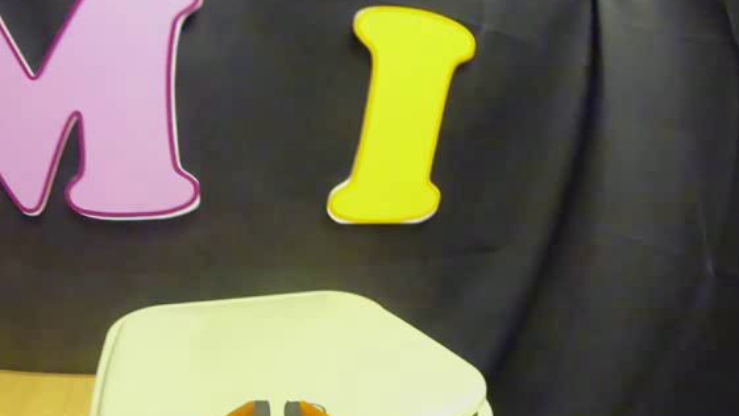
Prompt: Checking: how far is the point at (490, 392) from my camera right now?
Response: 78cm.

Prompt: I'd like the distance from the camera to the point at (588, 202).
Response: 65cm.

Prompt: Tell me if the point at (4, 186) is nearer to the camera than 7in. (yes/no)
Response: No.

